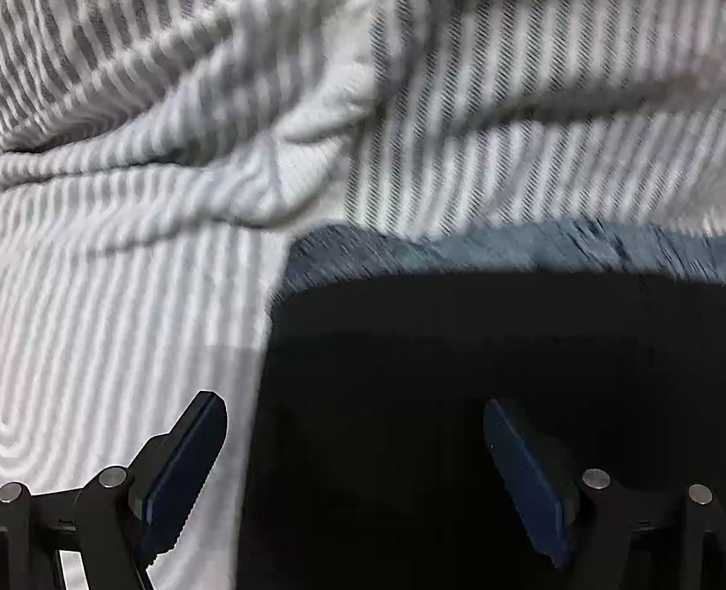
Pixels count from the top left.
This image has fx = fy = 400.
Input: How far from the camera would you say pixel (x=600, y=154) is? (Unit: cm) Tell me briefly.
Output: From where the picture was taken, pixel (x=600, y=154) is about 20.3 cm away.
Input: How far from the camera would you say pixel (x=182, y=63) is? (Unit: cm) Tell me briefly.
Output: From where the picture was taken, pixel (x=182, y=63) is about 18.1 cm away.
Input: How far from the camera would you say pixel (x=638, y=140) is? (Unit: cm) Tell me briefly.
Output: From where the picture was taken, pixel (x=638, y=140) is about 19.0 cm away.
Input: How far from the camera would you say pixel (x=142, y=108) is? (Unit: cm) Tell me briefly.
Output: From where the picture was taken, pixel (x=142, y=108) is about 20.3 cm away.
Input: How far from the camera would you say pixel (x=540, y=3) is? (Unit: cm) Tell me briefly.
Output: From where the picture was taken, pixel (x=540, y=3) is about 14.0 cm away.
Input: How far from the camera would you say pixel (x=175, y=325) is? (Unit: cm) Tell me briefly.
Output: From where the picture was taken, pixel (x=175, y=325) is about 20.4 cm away.
